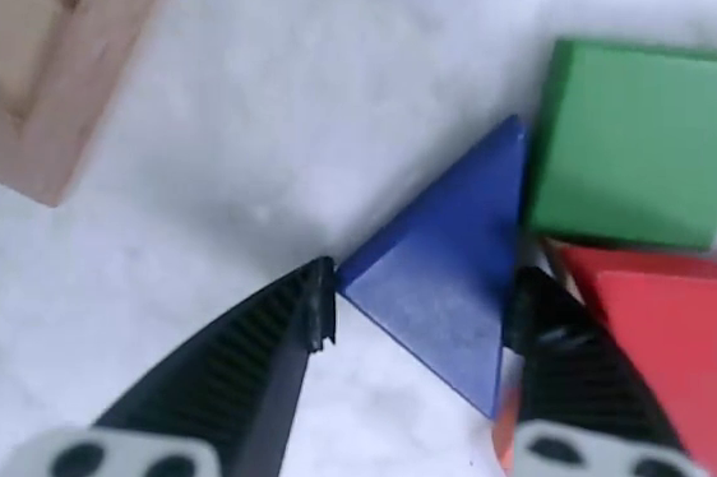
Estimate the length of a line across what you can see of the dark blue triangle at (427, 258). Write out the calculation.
Physical span ≈ 2.9 cm
Edges: (357, 250), (512, 269)
Span in pixels = √((512 − 357)² + (269 − 250)²) = 156 px
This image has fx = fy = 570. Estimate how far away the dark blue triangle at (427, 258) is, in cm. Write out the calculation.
Depth = focal length × physical span / span in pixels = 570 × 2.9 / 156 = 10.6 cm
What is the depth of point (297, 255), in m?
0.115
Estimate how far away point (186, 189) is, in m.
0.109
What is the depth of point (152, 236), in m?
0.113
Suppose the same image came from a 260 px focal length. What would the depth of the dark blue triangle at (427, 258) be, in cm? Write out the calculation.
Depth = focal length × physical span / span in pixels = 260 × 2.9 / 156 = 4.8 cm
